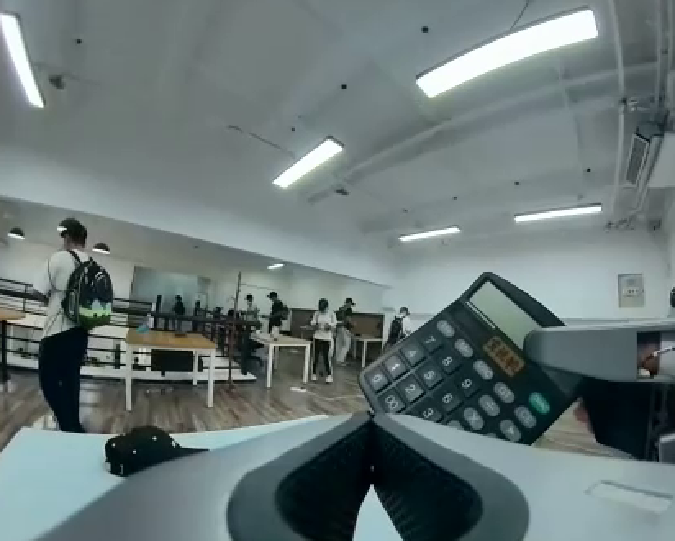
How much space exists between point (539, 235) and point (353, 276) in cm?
393.9

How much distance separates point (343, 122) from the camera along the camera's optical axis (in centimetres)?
291.7

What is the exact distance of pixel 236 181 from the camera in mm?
3994

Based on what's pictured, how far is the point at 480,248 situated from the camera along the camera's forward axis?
15.223ft

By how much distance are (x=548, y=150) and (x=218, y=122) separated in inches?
169.45

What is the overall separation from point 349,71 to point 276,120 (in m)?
1.216

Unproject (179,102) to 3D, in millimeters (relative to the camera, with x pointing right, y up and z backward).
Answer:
(-2077, 2180, -2677)

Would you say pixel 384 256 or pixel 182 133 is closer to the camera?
pixel 182 133

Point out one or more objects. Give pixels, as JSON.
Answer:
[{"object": "calculator", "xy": [462, 363]}]

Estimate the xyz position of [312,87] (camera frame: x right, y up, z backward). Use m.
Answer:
(-0.328, 2.049, -2.484)

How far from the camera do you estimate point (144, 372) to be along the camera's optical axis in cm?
298.1

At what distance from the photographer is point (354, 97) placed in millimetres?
2537

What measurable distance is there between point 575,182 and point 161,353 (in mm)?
6662

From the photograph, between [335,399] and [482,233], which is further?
[482,233]

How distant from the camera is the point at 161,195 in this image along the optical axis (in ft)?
10.688

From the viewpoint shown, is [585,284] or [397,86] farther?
[585,284]

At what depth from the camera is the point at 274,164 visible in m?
3.876

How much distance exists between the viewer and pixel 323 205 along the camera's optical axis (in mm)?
4926
